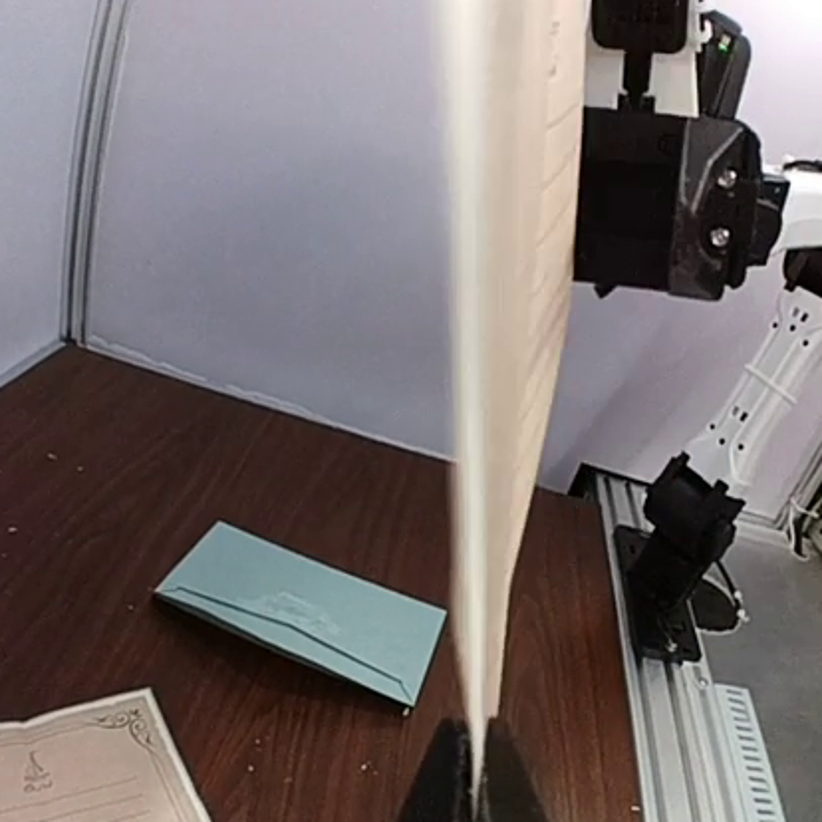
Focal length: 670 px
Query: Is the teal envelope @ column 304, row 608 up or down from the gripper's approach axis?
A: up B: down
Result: B
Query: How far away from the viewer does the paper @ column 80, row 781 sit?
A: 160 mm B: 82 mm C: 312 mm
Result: C
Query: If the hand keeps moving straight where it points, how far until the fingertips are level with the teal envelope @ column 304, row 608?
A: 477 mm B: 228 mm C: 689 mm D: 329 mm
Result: D
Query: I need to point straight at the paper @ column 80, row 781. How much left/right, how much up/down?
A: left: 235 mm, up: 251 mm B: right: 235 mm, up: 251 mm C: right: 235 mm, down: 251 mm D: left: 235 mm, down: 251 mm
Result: D
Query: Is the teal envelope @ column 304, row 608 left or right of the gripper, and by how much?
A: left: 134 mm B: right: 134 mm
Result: A
